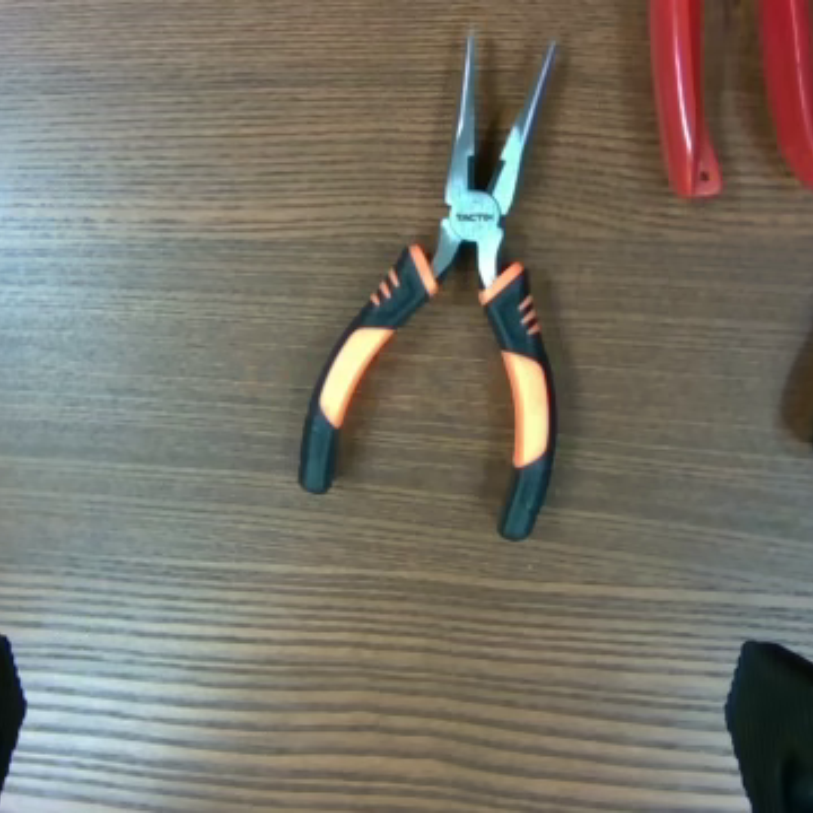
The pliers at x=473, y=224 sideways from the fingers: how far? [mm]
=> Right: 31mm.
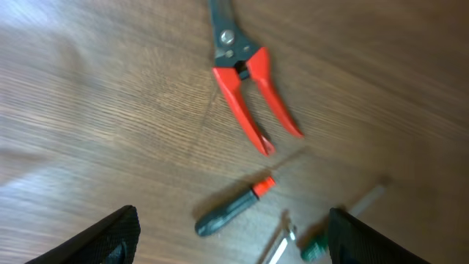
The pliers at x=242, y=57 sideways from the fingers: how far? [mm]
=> Right: 8mm.
